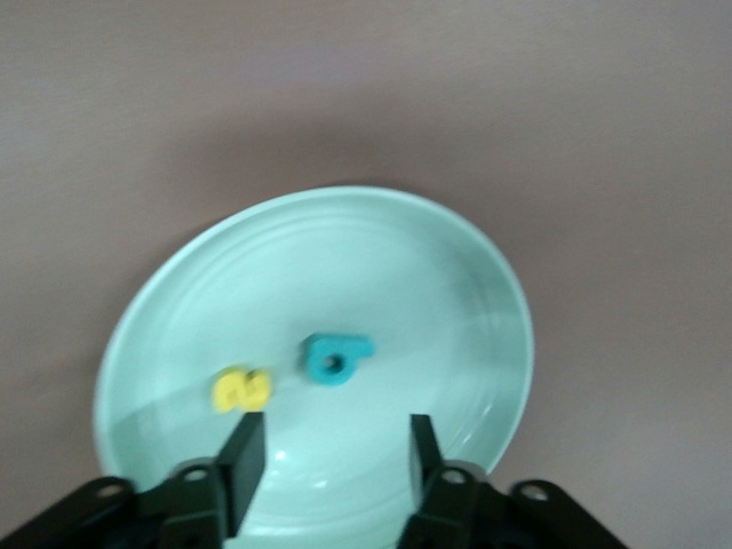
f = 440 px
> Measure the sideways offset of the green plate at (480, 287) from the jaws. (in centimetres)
Estimate: 6.7 cm to the right.
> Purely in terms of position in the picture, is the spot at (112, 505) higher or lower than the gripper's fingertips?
The spot at (112, 505) is lower in the picture.
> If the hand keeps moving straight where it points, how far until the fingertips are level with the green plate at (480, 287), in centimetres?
Estimated 6.0 cm.
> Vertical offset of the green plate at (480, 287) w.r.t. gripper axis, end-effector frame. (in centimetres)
4.7 cm up in the tool frame.
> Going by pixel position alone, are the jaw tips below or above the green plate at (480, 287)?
In the photo, the jaw tips are below the green plate at (480, 287).
